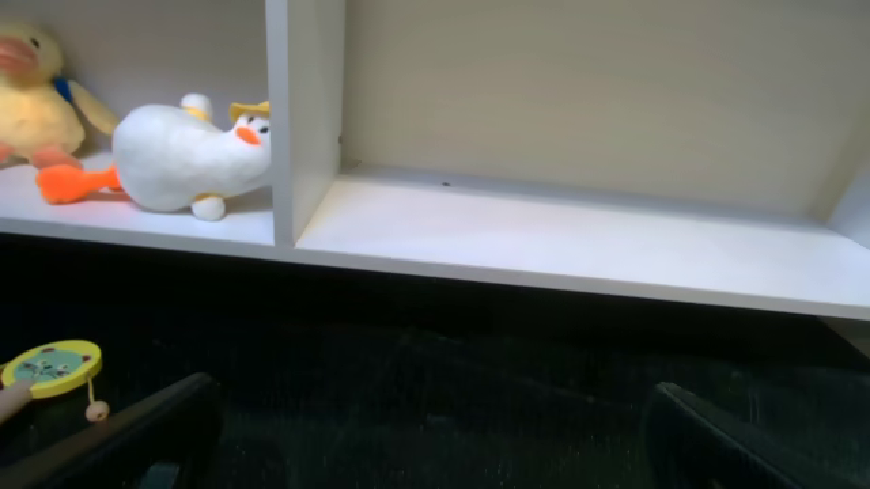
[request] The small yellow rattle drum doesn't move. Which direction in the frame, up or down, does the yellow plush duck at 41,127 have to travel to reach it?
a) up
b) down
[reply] b)
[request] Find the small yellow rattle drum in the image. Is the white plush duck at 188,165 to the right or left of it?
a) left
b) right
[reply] b)
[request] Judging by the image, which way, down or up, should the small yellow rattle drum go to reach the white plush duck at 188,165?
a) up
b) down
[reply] a)
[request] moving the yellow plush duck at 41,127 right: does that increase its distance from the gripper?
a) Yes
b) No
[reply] b)
